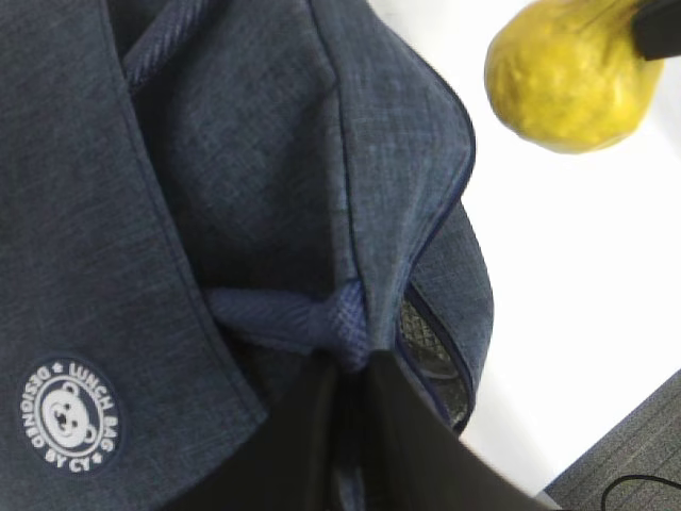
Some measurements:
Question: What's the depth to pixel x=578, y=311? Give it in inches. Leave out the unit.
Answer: 14.9

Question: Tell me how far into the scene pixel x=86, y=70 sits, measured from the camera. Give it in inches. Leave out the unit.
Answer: 5.1

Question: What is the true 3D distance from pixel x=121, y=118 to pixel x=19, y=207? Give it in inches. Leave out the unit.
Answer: 1.4

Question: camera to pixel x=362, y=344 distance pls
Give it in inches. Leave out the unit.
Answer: 4.1

